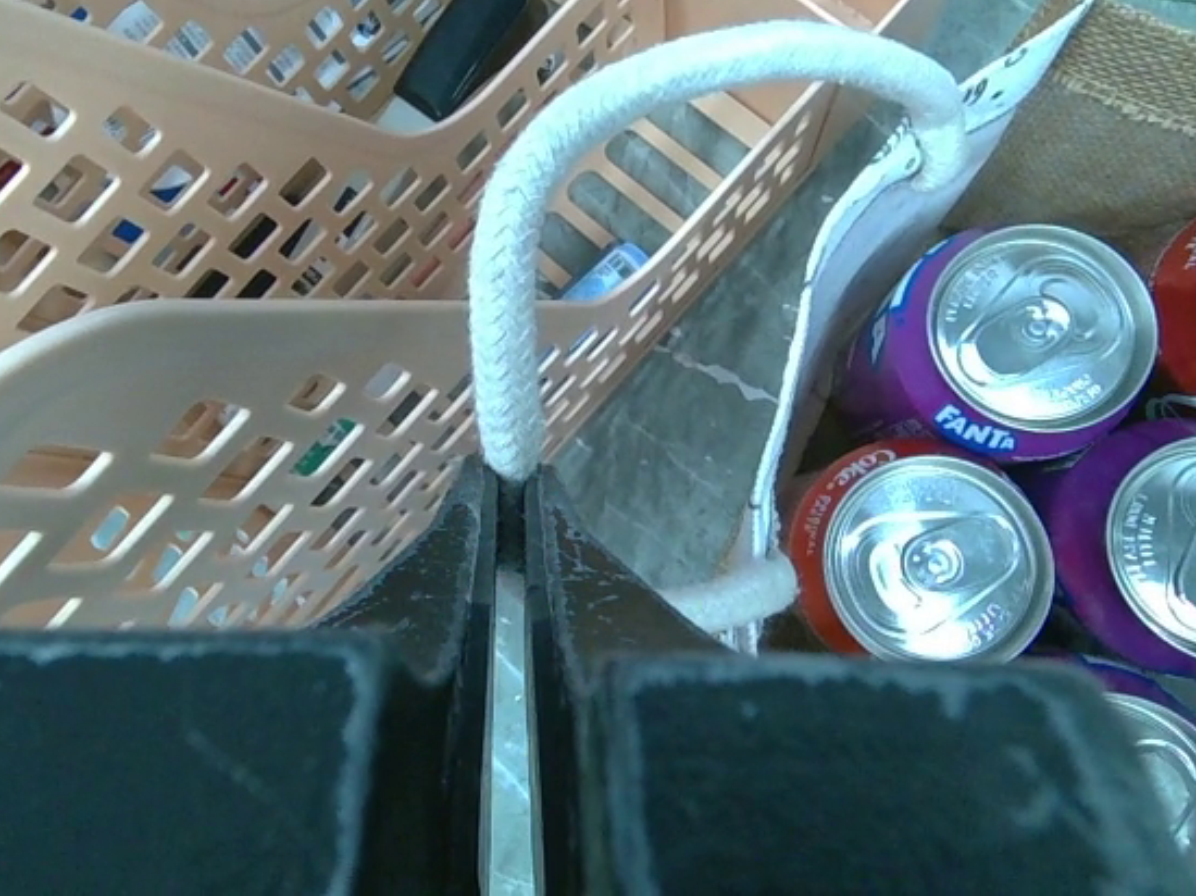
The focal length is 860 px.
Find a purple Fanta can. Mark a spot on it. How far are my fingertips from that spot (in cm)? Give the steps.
Where the fingertips would meet: at (533, 487), depth ≈ 14.9 cm
Purple Fanta can: at (1010, 351), depth ≈ 21.5 cm
Forward = object depth - fingertip depth = 21.5 - 14.9 = 6.6 cm
Right of the fingertips ≈ 12.2 cm
Down from the fingertips ≈ -2.6 cm
Distance = √(forward² + right² + down²) = √(6.6² + 12.2² + (-2.6)²) = 14.1 cm
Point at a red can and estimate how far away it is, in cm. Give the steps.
Pixel: (1188, 277)
Edge pixels: (1186, 227), (1186, 407)
Size in the image = 407 - 227 = 180 px
Actual size ≈ 4.6 cm
Distance = focal length × actual size / size in the image = 860 × 4.6 / 180 = 22.0 cm
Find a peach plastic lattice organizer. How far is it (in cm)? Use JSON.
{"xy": [61, 444], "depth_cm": 9.9}
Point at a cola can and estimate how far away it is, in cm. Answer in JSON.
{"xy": [916, 549], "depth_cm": 20.9}
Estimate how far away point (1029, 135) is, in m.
0.224
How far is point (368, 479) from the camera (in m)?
0.193
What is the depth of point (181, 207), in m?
0.206
